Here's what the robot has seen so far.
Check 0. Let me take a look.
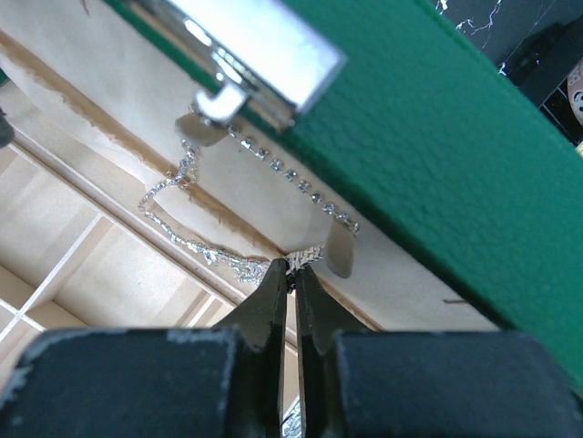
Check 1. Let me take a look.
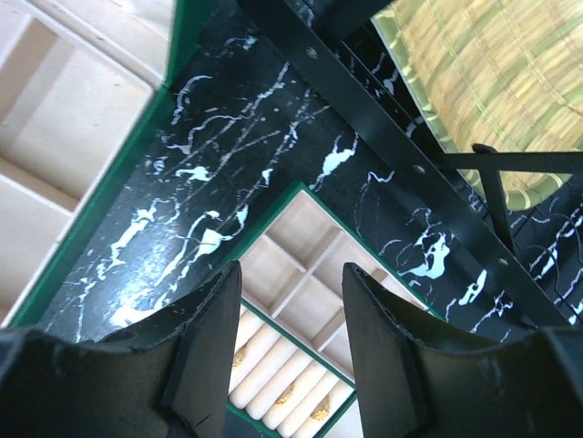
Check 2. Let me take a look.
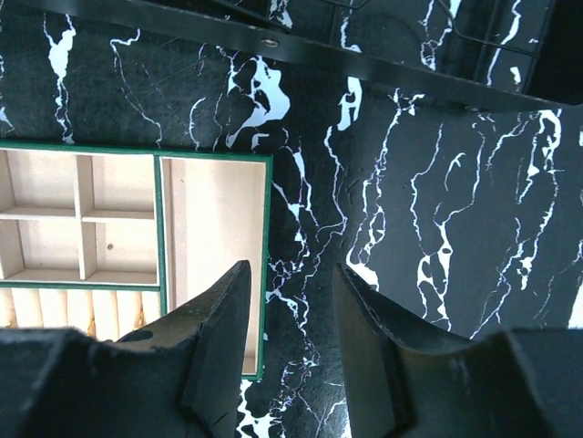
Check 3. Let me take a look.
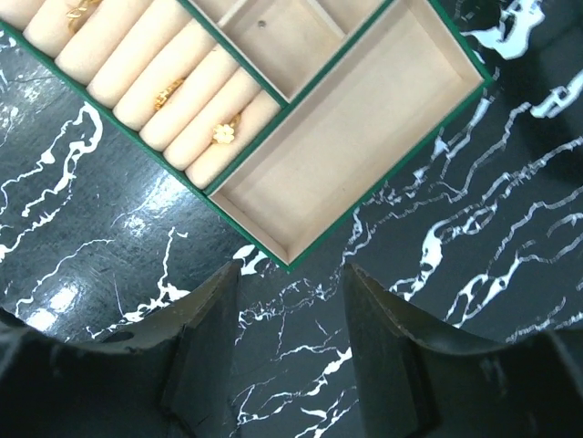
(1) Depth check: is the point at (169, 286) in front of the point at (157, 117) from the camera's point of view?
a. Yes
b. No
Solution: b.
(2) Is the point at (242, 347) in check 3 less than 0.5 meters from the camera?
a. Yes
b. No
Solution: a.
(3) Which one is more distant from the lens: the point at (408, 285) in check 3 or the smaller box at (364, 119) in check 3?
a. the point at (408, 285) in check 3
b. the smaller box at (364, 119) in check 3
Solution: a.
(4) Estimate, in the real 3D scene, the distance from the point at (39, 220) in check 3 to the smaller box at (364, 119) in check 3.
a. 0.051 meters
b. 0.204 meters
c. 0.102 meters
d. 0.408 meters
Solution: b.
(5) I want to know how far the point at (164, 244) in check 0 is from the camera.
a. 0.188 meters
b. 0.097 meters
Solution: a.
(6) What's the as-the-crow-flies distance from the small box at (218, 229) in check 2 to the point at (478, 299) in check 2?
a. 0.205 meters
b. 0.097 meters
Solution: a.
